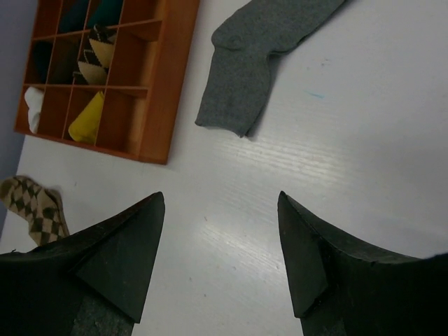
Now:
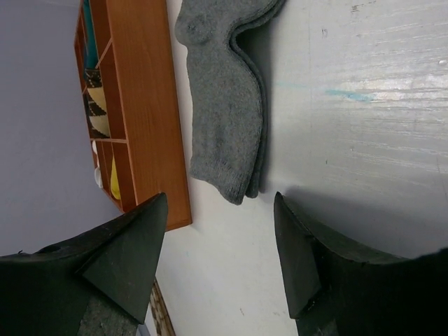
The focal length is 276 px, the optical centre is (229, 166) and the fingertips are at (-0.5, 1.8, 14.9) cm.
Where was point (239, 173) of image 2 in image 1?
[246, 121]
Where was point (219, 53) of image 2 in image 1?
[245, 58]
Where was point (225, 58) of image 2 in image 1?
[249, 62]
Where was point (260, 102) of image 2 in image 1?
[268, 88]
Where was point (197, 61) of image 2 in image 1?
[223, 58]
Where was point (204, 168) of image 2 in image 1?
[214, 117]
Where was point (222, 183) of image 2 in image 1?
[232, 125]
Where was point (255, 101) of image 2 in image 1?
[265, 87]
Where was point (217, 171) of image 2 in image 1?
[226, 119]
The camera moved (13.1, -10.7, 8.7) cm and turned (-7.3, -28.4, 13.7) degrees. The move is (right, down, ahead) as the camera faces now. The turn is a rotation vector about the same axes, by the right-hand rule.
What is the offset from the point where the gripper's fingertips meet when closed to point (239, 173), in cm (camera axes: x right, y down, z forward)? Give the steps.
Match in image 1: (246, 121)
Lens distortion: small
Corrected for the turn = (246, 121) rotated by (7.3, 28.4, -13.7) degrees = (383, 51)
Shift in x = 383 - 239 = 144 px
Pixels from centre = 383 - 229 = 154 px
Depth = (focal length * move right - pixels from centre * move ahead) / shift = (276 * 13.1 - 154 * 8.7) / 144 = (3615.6 - 1339.8) / 144 = 2275.8 / 144 = 15.8 cm
Right of the camera = (x - centre x) * depth / focal length = (239 - 229) * 15.8 / 276 = 0.6 cm
Down from the camera = (y - centre y) * depth / focal length = (173 - 166) * 15.8 / 276 = 0.4 cm
From the fingertips = (right, down, depth) - fingertips = (0.6, 0.4, 15.8) - (-0.5, 1.8, 14.9) = (1.1, -1.4, 0.9) cm
Would the fingertips close on that exact spot? no
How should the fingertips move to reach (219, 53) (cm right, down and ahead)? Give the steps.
Match in image 1: (245, 58)
Lens distortion: small
Corrected for the turn = (245, 58) rotated by (7.3, 28.4, -13.7) degrees = (365, -25)
Shift in x = 365 - 219 = 146 px
Pixels from centre = 365 - 229 = 136 px
Depth = (focal length * move right - pixels from centre * move ahead) / shift = (276 * 13.1 - 136 * 8.7) / 146 = (3615.6 - 1183.2) / 146 = 2432.4 / 146 = 16.7 cm
Right of the camera = (x - centre x) * depth / focal length = (219 - 229) * 16.7 / 276 = -0.6 cm
Down from the camera = (y - centre y) * depth / focal length = (53 - 166) * 16.7 / 276 = -6.8 cm
From the fingertips = (right, down, depth) - fingertips = (-0.6, -6.8, 16.7) - (-0.5, 1.8, 14.9) = (-0.1, -8.6, 1.8) cm
Would the fingertips close on that exact spot? no
